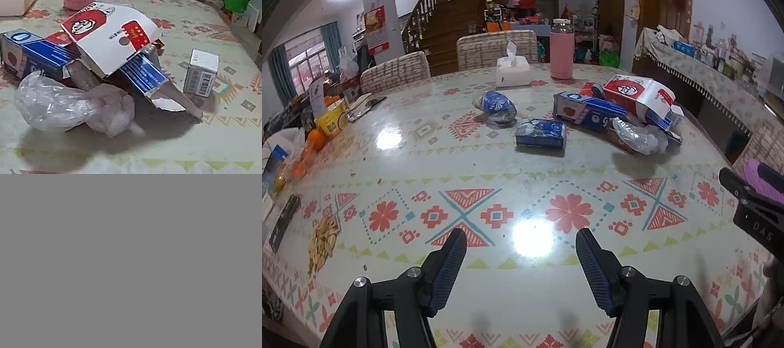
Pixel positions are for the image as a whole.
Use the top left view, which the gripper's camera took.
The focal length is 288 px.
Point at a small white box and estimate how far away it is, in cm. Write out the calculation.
Position in the image: (202, 71)
Edges: (195, 95), (207, 51)
Span in the image = sqrt((207 - 195)^2 + (95 - 51)^2) = 46 px
True span: about 5.6 cm
Distance from the camera = focal length * true span / span in the image = 288 * 5.6 / 46 = 35.1 cm
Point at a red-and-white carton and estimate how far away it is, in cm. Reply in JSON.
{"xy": [111, 43], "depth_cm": 25.2}
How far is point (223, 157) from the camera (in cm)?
28.3
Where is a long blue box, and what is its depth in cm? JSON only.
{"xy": [38, 55], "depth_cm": 28.6}
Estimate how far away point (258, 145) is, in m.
0.31
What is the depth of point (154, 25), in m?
0.26
